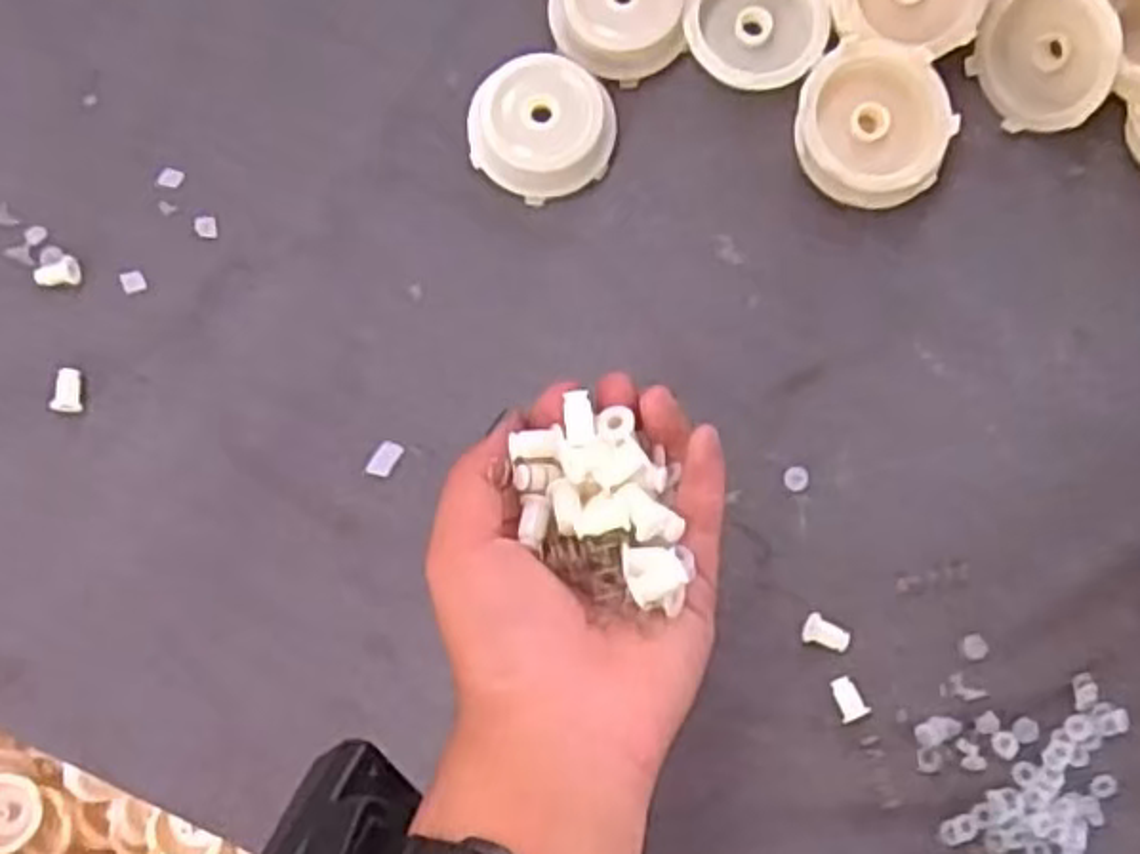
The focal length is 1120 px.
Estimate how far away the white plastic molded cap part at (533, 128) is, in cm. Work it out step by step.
Opposite edges: (539, 52), (539, 205)
True size ~ 6.1 cm
Size in the image = 205 - 52 = 153 px
Depth = focal length * true size / size in the image = 1120 * 6.1 / 153 = 44.7 cm
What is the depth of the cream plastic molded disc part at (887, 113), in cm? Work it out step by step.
Opposite edges: (877, 38), (877, 209)
True size ~ 6.6 cm
Size in the image = 209 - 38 = 171 px
Depth = focal length * true size / size in the image = 1120 * 6.6 / 171 = 43.2 cm
